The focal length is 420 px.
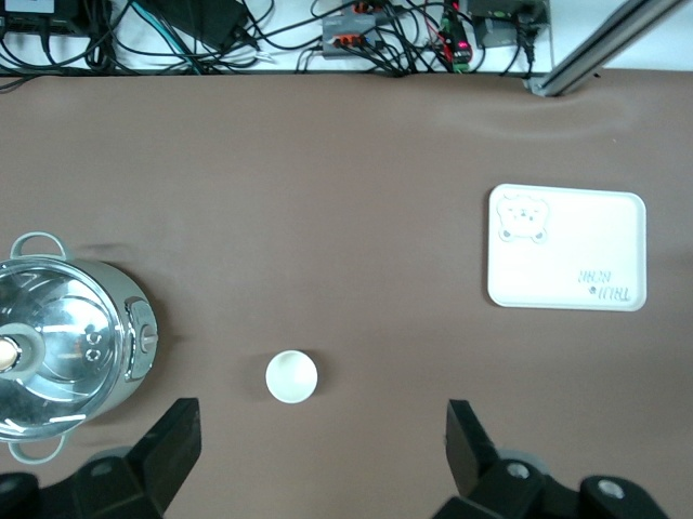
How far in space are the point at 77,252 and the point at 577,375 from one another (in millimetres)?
900

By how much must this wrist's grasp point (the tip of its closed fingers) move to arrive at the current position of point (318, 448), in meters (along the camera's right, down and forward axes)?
(-0.042, 0.250, 0.545)

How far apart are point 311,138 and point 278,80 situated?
0.120m

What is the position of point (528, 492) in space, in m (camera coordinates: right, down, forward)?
(0.041, 0.053, 0.096)

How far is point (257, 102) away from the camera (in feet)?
2.420

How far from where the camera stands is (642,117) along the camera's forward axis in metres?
0.810

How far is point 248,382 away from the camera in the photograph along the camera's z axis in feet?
2.313

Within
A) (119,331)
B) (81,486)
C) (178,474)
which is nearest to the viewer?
(81,486)

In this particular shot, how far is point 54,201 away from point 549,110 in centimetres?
89.6

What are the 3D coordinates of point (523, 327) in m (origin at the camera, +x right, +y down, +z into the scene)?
(0.315, 0.114, 0.758)

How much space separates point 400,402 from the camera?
72.7 centimetres

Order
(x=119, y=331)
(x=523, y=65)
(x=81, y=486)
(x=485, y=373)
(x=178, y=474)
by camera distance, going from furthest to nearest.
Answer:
(x=523, y=65)
(x=485, y=373)
(x=119, y=331)
(x=178, y=474)
(x=81, y=486)

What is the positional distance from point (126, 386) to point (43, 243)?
28.7cm

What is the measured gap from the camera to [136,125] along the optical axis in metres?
0.714

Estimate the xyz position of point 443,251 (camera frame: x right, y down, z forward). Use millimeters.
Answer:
(167, -23, 752)

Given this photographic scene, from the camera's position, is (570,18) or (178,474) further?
(570,18)

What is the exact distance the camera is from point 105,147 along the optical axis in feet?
2.319

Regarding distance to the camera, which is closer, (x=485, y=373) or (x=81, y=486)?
(x=81, y=486)

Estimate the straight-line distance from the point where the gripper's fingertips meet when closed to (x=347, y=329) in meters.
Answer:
0.565

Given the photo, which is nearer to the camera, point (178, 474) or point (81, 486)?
point (81, 486)

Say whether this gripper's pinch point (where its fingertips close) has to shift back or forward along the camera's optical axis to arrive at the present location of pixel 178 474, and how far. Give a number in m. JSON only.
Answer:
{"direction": "back", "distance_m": 0.031}

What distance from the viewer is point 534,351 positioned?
29.79 inches

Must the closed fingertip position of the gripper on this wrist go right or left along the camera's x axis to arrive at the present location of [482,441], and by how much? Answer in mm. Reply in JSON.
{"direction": "right", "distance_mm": 48}

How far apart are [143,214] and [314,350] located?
371 mm

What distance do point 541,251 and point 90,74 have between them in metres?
0.856

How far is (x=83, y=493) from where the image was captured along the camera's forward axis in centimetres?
9.6

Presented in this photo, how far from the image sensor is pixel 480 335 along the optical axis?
749 mm
